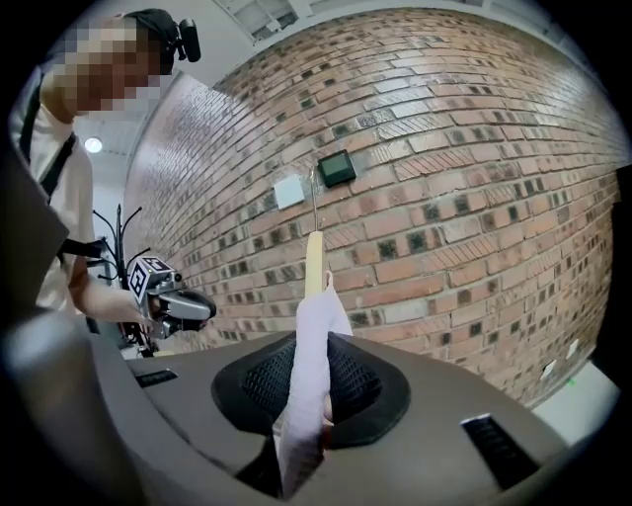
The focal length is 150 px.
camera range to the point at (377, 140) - 34.4 cm
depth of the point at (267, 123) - 45.6 cm
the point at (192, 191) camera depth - 65.7 cm
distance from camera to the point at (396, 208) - 35.2 cm
